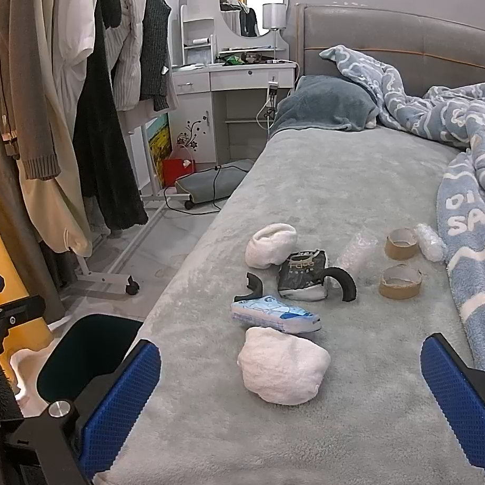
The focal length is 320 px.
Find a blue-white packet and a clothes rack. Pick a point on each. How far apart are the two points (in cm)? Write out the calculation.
Blue-white packet: pixel (275, 314), depth: about 27.4 cm
Clothes rack: pixel (81, 101), depth: about 66.1 cm
Difference in the image plane: about 69.4 cm
Depth difference = 66.1 - 27.4 = 38.7 cm
Total distance = sqrt(difference in the image plane^2 + depth difference^2) = sqrt(69.4^2 + 38.7^2) = 79.5 cm
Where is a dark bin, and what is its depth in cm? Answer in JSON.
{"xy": [91, 359], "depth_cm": 54.9}
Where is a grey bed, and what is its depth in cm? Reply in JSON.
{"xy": [323, 185], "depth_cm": 64.3}
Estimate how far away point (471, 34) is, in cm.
147.0
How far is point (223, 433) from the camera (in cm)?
21.6
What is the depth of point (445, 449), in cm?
19.1
